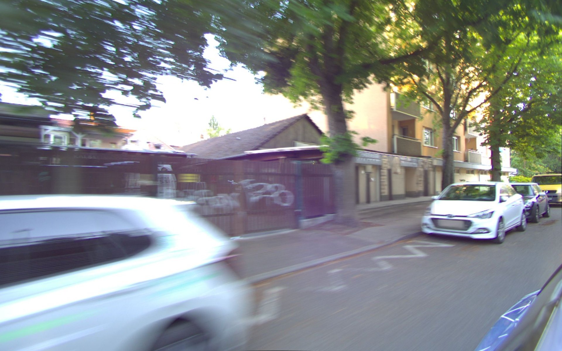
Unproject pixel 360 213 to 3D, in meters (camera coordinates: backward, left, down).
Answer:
(-8.97, -2.58, 1.22)

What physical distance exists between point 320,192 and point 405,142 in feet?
38.1

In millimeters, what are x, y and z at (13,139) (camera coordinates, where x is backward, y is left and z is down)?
(-4830, 4375, -517)

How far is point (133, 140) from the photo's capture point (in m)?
31.5

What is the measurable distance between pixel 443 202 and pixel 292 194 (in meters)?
4.11

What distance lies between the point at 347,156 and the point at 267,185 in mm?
2735

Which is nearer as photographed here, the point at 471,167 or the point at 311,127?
the point at 311,127

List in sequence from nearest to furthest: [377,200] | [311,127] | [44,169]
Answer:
[44,169], [377,200], [311,127]

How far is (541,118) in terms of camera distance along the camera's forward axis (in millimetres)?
19812

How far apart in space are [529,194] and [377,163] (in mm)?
5506

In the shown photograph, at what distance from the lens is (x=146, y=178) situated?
608cm

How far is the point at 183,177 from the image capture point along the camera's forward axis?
6.54 m

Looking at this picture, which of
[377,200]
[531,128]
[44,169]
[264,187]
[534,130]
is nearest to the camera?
[44,169]

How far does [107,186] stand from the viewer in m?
5.59

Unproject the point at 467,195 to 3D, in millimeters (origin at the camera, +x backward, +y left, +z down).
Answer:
(-8982, -5878, 692)

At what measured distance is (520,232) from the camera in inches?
325

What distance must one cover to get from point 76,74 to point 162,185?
345 centimetres

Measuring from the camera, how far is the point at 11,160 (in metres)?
4.75

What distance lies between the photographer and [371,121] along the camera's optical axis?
1878 centimetres

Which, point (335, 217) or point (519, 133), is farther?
point (519, 133)

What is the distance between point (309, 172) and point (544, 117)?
23308mm

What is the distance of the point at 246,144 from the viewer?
1628 cm

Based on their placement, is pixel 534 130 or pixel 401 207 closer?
pixel 401 207
